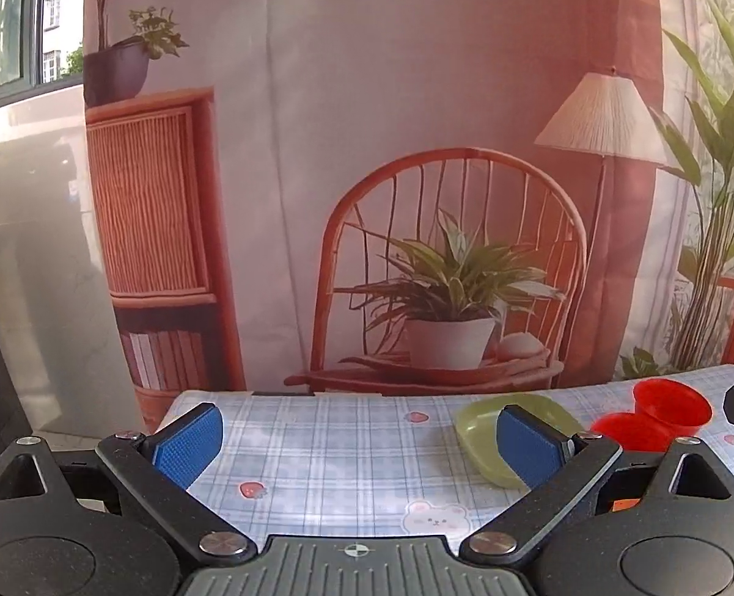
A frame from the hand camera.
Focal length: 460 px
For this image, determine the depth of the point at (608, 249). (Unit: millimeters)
In camera coordinates, the point at (608, 249) has a depth of 632 millimeters.

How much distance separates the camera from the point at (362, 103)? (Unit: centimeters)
In this image, the depth of the point at (362, 103) is roughly 53 centimeters.

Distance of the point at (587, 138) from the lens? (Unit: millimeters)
The distance between the lens and the point at (587, 138) is 555 millimeters.

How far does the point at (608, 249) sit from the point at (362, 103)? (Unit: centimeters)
The distance of the point at (362, 103) from the point at (608, 249) is about 43 centimeters.

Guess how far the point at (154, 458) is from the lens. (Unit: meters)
From the viewpoint of this photo, the point at (154, 458) is 0.10 meters away.

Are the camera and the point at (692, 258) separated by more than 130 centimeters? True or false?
False

